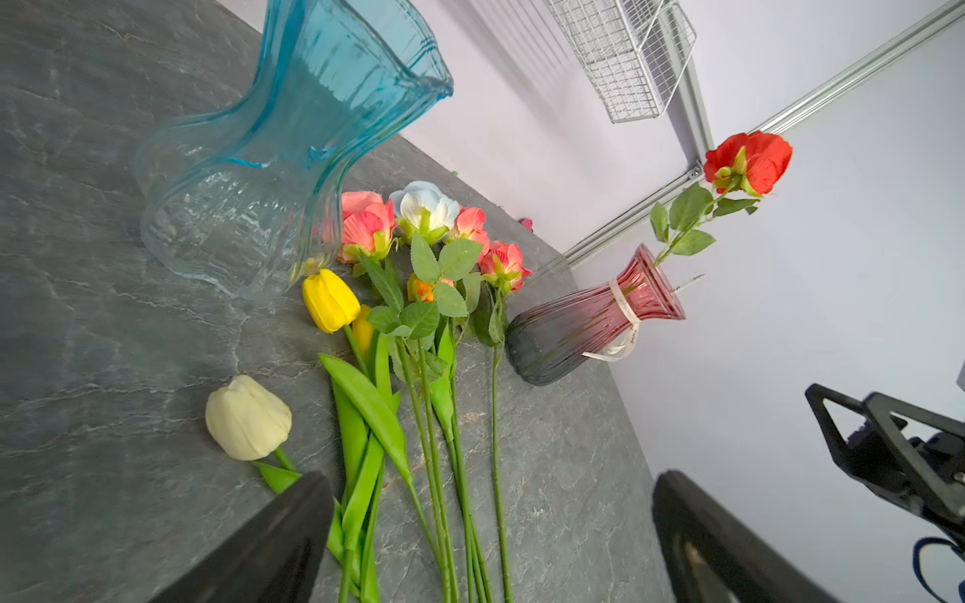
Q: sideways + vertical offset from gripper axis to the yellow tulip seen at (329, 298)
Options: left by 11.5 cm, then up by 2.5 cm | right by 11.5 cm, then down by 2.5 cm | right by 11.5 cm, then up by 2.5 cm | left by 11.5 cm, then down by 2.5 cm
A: left by 11.5 cm, then down by 2.5 cm
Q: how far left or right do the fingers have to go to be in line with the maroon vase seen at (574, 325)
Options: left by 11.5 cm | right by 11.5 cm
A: right by 11.5 cm
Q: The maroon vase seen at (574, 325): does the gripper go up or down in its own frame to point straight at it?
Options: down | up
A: down
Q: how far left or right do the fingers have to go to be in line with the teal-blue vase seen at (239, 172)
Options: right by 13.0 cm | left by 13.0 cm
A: left by 13.0 cm
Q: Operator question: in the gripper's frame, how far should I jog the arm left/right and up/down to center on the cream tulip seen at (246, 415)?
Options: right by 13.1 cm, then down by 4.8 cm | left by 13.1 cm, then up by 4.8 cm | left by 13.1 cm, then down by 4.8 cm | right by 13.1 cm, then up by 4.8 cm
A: left by 13.1 cm, then down by 4.8 cm
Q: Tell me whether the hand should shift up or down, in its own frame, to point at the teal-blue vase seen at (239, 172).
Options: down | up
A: up
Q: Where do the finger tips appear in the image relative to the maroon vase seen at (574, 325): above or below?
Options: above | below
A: below
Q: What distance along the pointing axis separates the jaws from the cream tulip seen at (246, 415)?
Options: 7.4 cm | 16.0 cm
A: 7.4 cm
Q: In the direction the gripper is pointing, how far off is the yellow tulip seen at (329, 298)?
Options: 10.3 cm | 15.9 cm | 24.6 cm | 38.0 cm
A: 15.9 cm
